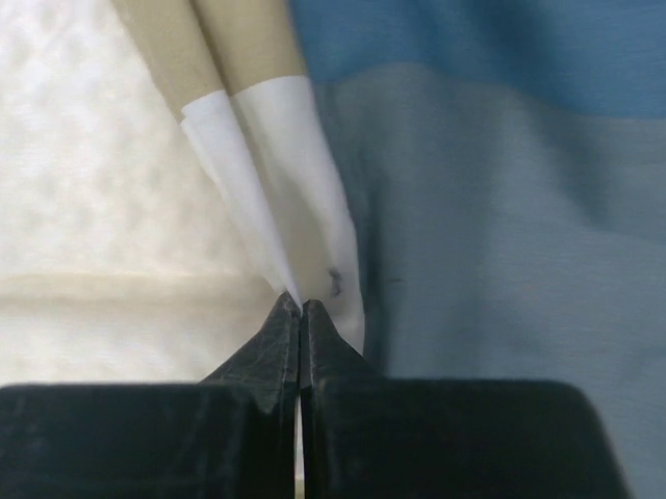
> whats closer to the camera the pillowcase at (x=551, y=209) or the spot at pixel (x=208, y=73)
Closer: the spot at pixel (x=208, y=73)
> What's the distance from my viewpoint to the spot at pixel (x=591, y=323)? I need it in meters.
Around 0.163 m.
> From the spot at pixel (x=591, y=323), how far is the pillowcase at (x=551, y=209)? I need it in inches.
It comes to 1.7 in.
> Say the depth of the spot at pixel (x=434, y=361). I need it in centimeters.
Approximately 15.9 cm.
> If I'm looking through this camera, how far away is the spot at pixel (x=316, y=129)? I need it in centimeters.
About 14.1 cm.
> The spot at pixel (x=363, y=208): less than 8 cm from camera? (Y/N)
N
